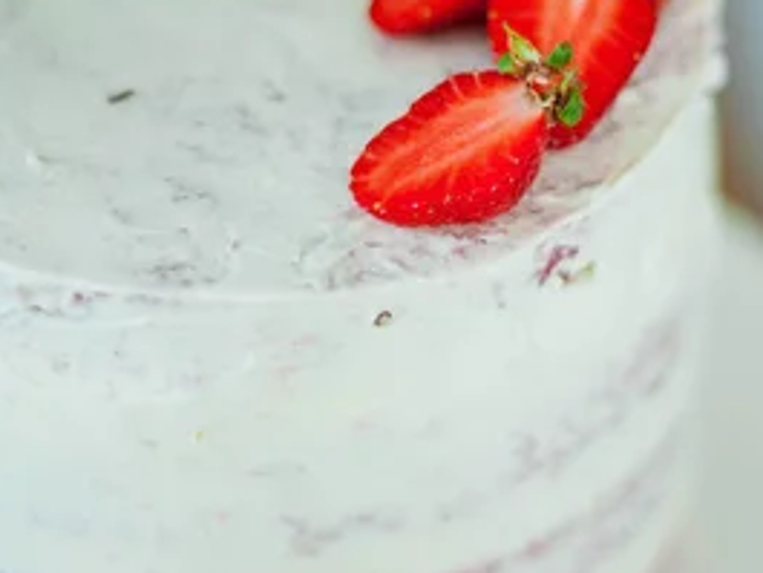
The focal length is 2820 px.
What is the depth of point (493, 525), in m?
0.491
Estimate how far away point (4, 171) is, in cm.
47.5
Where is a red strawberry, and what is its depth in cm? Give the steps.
Position in the image: (464, 148)
Edge pixels: (361, 205), (574, 87)
Size in pixels = √((574 - 361)² + (205 - 87)²) = 244 px
Actual size ≈ 4.0 cm
Depth = focal length · actual size / size in pixels = 2820 · 4.0 / 244 = 46.2 cm
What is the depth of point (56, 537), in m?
0.476
